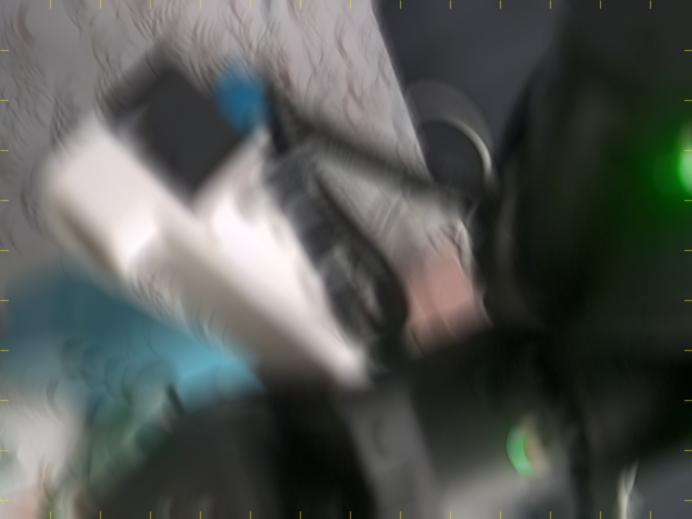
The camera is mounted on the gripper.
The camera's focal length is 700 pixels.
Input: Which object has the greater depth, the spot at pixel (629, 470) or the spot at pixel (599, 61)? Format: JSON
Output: {"answer": "spot at pixel (629, 470)"}
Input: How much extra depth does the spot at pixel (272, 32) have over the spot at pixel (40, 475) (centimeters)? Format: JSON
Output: {"answer_cm": 29.5}
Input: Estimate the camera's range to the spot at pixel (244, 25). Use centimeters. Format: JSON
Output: {"answer_cm": 52.7}
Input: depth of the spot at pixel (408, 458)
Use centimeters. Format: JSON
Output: {"answer_cm": 13.8}
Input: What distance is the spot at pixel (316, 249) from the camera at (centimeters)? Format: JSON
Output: {"answer_cm": 18.6}
